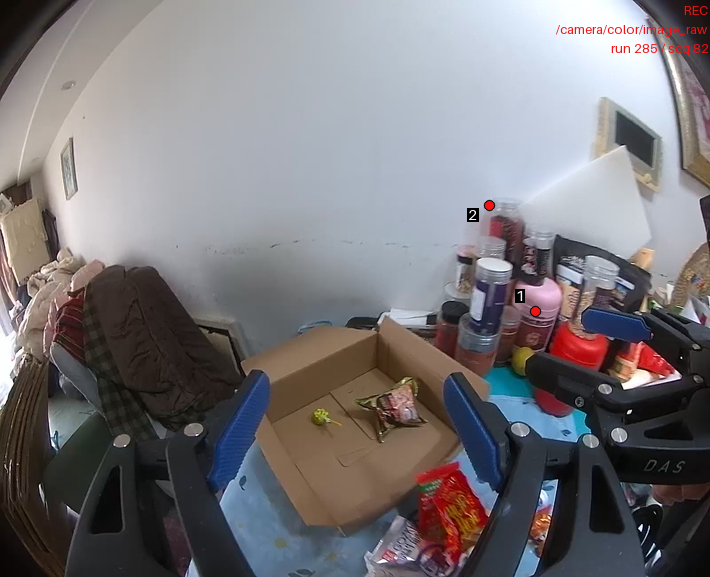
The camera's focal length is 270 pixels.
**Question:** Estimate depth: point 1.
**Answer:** 42.9 centimetres

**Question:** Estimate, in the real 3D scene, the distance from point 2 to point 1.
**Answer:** 23.4 centimetres

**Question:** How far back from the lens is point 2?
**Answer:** 49.2 centimetres

